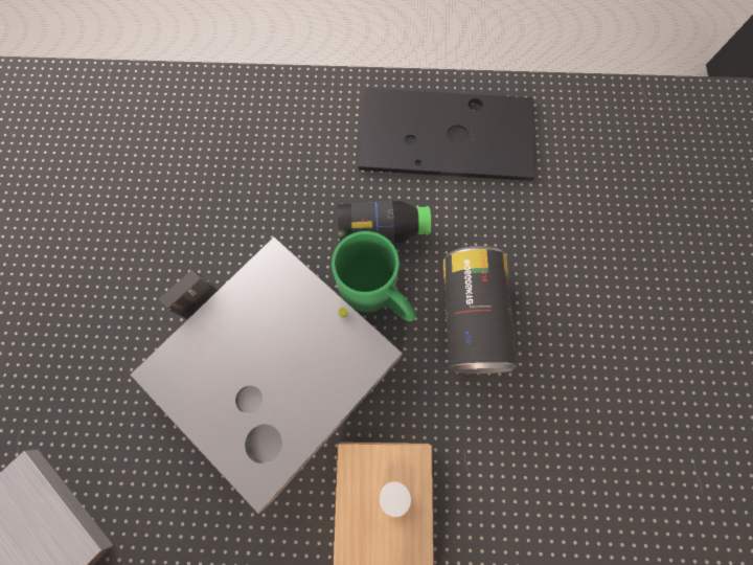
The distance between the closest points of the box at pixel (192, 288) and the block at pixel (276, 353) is 0.5 inches.
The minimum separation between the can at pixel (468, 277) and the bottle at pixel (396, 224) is 1.4 inches.
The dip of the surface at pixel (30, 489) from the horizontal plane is 0°.
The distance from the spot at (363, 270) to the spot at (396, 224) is 2.6 inches.
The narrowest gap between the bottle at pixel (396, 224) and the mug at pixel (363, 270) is 0.3 inches.
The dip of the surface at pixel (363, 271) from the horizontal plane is 0°.
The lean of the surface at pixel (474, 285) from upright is 74°.
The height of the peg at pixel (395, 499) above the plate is 0.3 inches.
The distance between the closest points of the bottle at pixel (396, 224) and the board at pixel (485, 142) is 2.1 inches.
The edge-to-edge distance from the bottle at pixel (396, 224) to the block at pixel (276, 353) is 1.8 inches.
